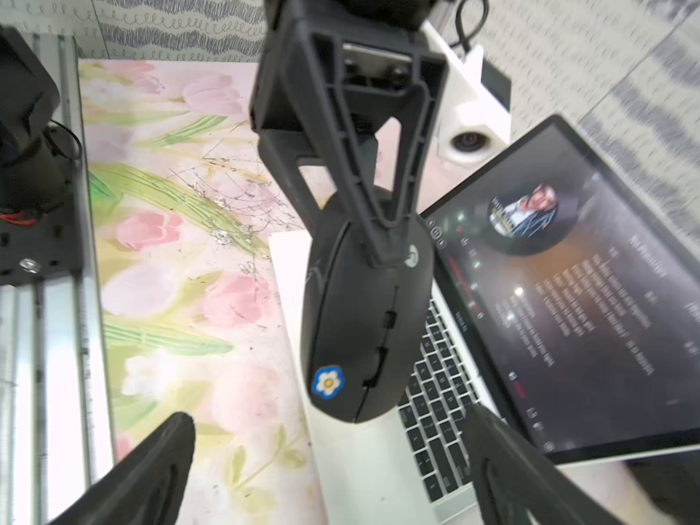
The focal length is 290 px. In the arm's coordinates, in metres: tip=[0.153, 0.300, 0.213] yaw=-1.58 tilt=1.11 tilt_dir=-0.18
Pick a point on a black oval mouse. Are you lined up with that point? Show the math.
Black oval mouse: pixel (364, 317)
Where the gripper would land, going straight down: (248, 458)
Gap right in the image ≈ 0.013 m
Gap up in the image ≈ 0.034 m
Image right, in the arm's axes = (cos(yaw), sin(yaw)) = (cos(-1.58), sin(-1.58)) = (-0.009, -1.000)
Image up, in the arm's axes = (-sin(yaw), cos(yaw)) = (1.000, -0.009)
Move = gap right · image right + gap up · image up = 0.013 · (-0.009, -1.000) + 0.034 · (1.000, -0.009) = (0.034, -0.013) m
Target = tip + move = (0.153, 0.300) + (0.034, -0.013) = (0.187, 0.287) m
Distance to move = √(0.034² + (-0.013)²) = 0.036 m
Lined up (within 0.02 m)? 0.036 ≥ 0.02, so no
